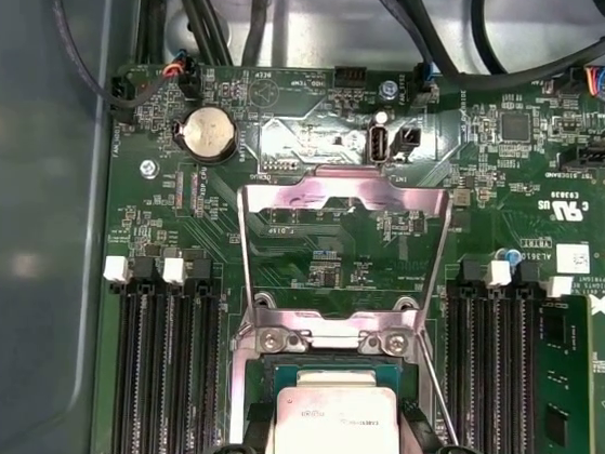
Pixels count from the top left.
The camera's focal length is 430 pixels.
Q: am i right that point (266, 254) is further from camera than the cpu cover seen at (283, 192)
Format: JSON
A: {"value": true}
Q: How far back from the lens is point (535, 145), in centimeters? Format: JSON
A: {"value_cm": 17}
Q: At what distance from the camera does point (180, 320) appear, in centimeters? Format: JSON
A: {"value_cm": 16}
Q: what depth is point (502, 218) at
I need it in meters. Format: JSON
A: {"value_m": 0.17}
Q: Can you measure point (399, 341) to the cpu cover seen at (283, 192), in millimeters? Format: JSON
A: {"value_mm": 77}
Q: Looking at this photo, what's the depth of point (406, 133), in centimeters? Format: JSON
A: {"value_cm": 16}
